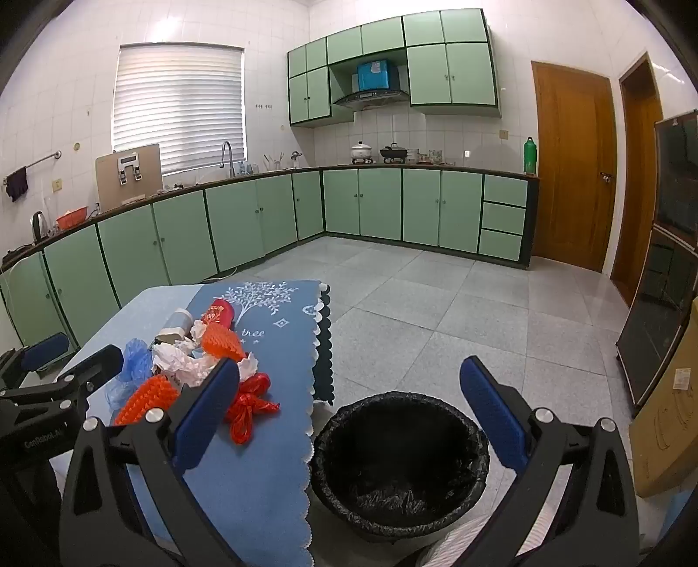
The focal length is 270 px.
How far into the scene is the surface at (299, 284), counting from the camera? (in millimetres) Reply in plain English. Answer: The surface at (299, 284) appears at a camera distance of 634 mm.
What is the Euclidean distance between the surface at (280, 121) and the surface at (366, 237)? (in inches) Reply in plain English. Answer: The surface at (280, 121) and the surface at (366, 237) sit about 67.3 in from each other.
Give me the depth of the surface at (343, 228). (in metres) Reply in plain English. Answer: Seen from the camera, the surface at (343, 228) lies at a depth of 2.753 m.
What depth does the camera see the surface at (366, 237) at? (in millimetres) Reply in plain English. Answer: The z-distance from the camera to the surface at (366, 237) is 2638 mm.
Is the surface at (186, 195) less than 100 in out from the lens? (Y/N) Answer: Y
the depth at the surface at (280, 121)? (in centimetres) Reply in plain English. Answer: The depth of the surface at (280, 121) is 259.5 cm.
